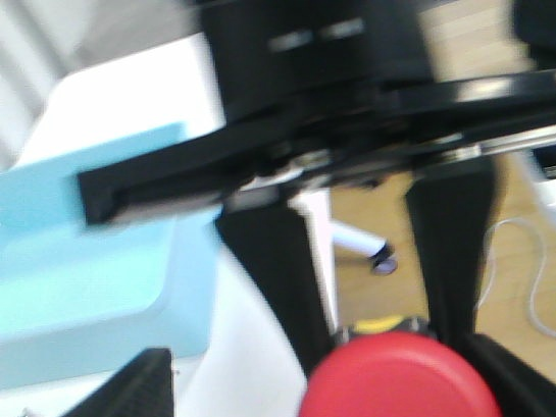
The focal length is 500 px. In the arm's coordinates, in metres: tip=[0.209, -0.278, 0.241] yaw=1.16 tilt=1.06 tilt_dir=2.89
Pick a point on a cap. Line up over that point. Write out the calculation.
Cap: at (400, 413)
Going straight down, the gripper lands: below the image
Error right in the image ≈ 0.017 m
Error up in the image ≈ -0.017 m (measured in the arm's xy plane; from this camera angle, the point appears above the landing spot)
Image right, in the arm's axes = (cos(yaw), sin(yaw)) = (cos(1.16), sin(1.16)) = (0.399, 0.917)
Image up, in the arm's axes = (-sin(yaw), cos(yaw)) = (-0.917, 0.399)
Move = error right × image right + error up × image up = 0.017 × (0.399, 0.917) + (-0.017) × (-0.917, 0.399) = (0.022, 0.009) m
Goal = tip + move = (0.209, -0.278) + (0.022, 0.009) = (0.231, -0.269) m
Length of the move = √(0.022² + 0.009²) = 0.024 m
Lined up before moving (within 0.02 m)? 0.024 ≥ 0.02, so no
